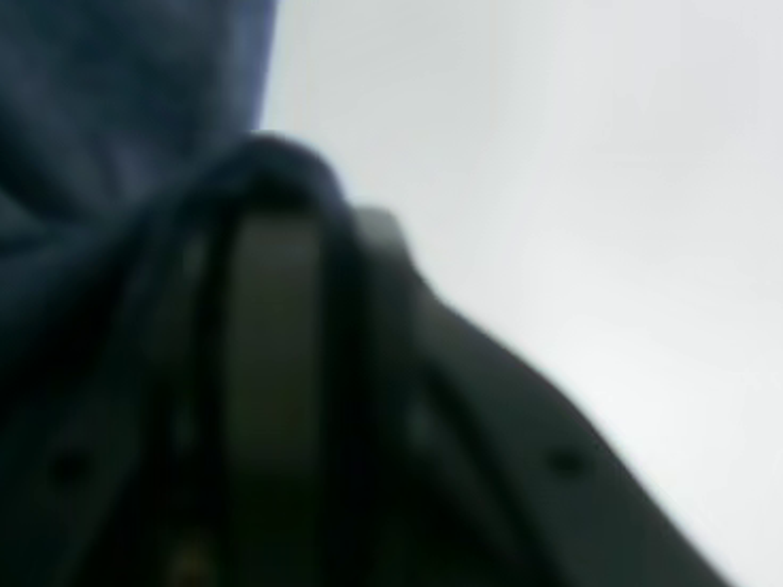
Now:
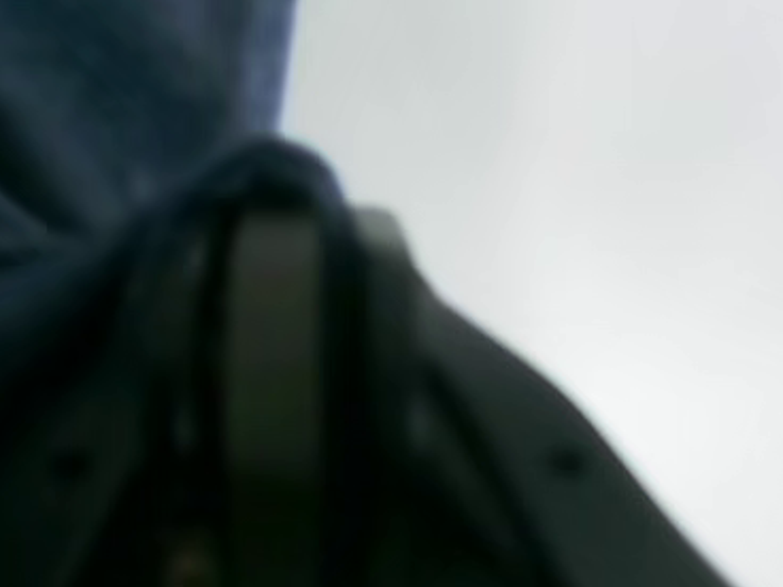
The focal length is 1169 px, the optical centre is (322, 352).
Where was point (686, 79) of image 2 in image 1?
[674, 56]
